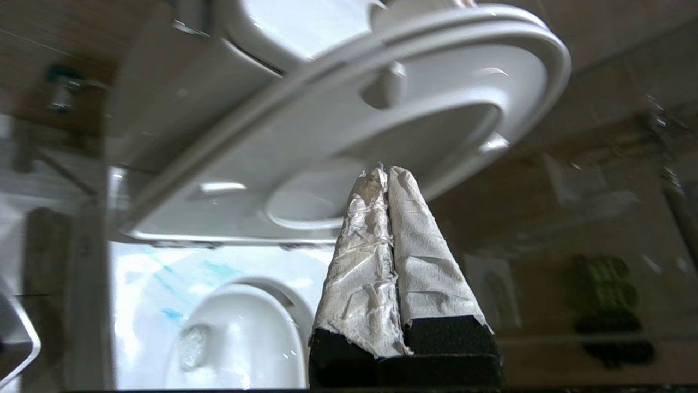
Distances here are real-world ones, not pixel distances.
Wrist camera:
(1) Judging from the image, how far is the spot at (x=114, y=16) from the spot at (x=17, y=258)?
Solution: Roughly 51.1 centimetres in a straight line.
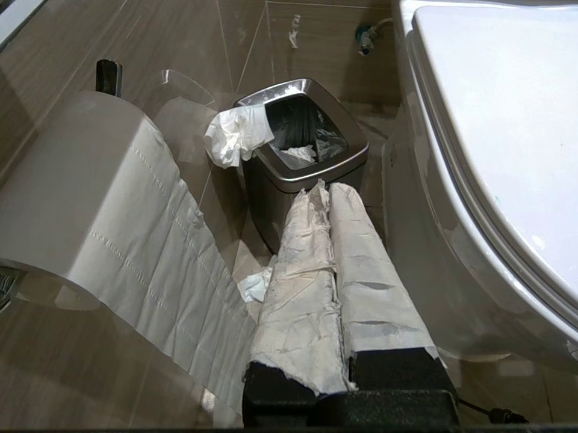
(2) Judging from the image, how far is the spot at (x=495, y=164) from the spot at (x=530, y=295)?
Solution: Roughly 13.3 centimetres in a straight line.
